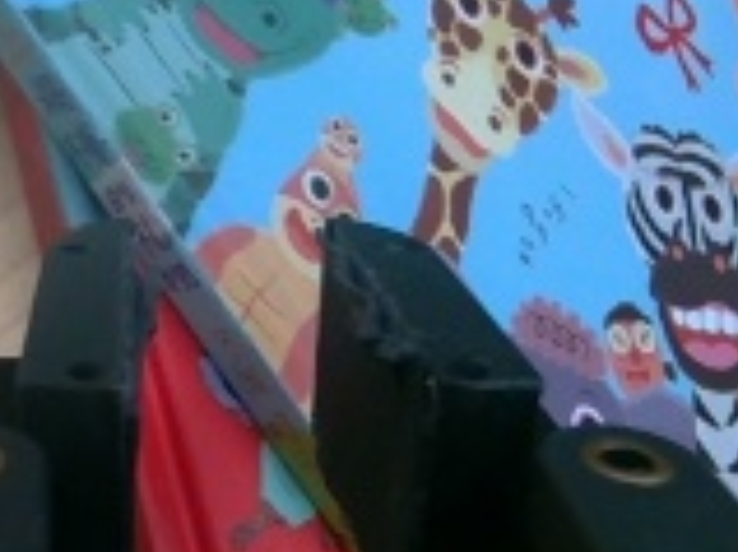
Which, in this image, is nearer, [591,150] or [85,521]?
[85,521]

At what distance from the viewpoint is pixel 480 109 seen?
0.181m

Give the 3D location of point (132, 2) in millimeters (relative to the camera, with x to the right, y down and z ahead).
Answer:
(-33, -38, 136)

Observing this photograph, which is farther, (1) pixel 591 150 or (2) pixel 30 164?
(1) pixel 591 150

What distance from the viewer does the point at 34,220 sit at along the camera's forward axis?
0.140 metres

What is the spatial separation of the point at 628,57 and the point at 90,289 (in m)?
0.154

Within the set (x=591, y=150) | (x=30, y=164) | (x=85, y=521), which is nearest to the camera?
(x=85, y=521)

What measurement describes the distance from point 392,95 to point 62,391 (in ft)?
0.346

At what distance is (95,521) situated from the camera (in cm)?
7.4

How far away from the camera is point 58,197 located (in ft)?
0.440

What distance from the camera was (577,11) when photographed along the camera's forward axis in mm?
208

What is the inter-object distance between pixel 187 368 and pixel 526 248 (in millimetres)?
67

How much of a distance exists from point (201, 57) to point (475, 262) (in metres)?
0.057

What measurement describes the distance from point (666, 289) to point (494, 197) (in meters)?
0.045

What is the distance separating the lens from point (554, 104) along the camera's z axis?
19.6cm

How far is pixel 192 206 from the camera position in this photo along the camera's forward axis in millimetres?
135

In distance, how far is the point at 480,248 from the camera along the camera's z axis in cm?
17.2

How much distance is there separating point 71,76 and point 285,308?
4.3cm

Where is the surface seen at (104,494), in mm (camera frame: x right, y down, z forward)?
(-20, 17, 74)

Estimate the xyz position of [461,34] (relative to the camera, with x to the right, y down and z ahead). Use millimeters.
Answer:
(15, -42, 183)

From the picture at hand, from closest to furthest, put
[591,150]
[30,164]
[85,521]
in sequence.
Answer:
[85,521] → [30,164] → [591,150]

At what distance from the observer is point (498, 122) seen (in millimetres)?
184
